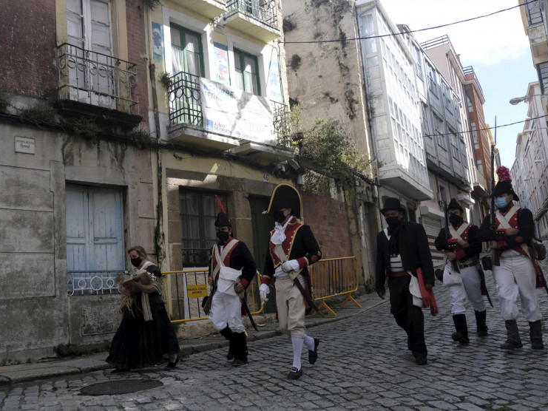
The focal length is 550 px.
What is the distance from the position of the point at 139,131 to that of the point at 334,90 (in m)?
11.7

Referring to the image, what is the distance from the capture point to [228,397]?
4.88 meters

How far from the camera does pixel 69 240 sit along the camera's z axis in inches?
366

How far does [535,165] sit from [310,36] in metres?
51.2

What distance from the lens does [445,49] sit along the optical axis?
4128 cm

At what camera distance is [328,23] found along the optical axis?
68.4 ft

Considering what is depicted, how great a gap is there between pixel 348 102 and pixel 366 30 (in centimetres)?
282

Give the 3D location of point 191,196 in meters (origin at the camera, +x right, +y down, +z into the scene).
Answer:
(-1.74, -0.20, 11.71)

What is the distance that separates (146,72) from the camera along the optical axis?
36.2 feet

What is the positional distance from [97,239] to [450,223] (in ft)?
19.4

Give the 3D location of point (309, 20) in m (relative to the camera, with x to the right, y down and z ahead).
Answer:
(1.35, -7.06, 21.16)

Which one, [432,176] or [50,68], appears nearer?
[50,68]

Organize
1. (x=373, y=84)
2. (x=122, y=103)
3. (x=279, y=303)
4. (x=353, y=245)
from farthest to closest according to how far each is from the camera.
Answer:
(x=373, y=84)
(x=353, y=245)
(x=122, y=103)
(x=279, y=303)

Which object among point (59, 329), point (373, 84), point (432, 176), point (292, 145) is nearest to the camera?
point (59, 329)

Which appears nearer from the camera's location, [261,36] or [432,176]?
[261,36]

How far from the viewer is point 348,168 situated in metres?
16.7

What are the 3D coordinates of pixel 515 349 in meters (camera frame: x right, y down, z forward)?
(2.73, 1.63, 6.36)

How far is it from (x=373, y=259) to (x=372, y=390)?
1445 centimetres

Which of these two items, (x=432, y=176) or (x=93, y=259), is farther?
(x=432, y=176)

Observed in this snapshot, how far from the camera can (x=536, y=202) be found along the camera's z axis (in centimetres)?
6881

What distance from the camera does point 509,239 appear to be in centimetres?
655

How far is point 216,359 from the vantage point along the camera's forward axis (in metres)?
7.24

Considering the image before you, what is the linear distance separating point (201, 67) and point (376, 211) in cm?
961
